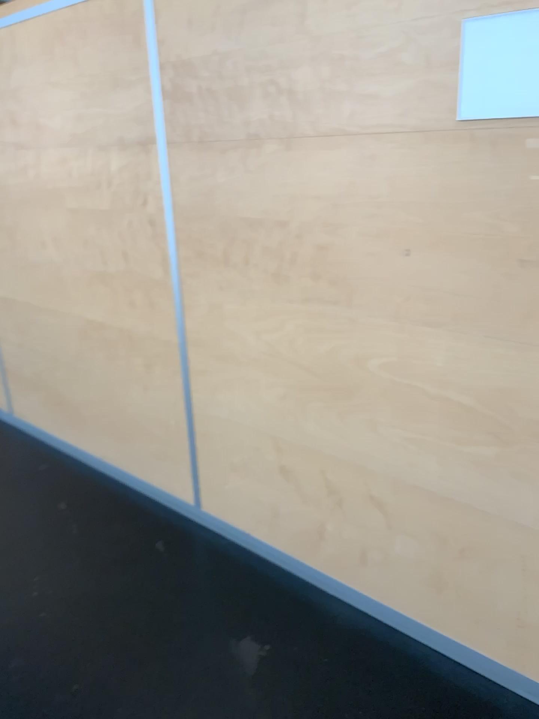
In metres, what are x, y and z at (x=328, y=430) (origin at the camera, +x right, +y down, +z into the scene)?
(0.19, 0.25, 1.92)

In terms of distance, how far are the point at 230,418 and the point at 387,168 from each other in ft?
3.53

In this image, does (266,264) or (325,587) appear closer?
(266,264)

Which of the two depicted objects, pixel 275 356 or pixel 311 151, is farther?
pixel 275 356

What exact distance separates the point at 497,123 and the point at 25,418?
2.85 meters

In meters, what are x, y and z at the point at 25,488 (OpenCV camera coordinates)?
(-1.18, 0.66, 2.92)

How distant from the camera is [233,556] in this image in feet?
7.82

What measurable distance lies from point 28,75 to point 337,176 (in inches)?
59.8

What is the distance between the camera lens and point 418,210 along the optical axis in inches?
59.8

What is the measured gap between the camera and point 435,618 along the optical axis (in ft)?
6.14

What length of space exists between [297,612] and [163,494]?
0.84 metres

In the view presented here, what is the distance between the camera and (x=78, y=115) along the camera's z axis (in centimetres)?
227

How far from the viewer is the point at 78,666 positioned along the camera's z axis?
1.92 m

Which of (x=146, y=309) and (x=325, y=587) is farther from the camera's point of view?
(x=146, y=309)

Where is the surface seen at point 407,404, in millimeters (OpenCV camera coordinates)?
(393, 150, 1709)

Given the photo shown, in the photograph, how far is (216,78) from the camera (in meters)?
1.81

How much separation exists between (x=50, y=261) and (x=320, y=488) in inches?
61.9

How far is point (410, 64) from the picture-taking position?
1428mm

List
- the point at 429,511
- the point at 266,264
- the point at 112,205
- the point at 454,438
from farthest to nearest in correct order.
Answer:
the point at 112,205
the point at 266,264
the point at 429,511
the point at 454,438

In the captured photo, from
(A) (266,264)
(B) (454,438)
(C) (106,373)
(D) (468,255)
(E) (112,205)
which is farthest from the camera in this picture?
(C) (106,373)

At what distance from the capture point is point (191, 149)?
195 cm

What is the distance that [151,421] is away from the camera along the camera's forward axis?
2547 mm

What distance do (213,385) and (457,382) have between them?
0.95 meters
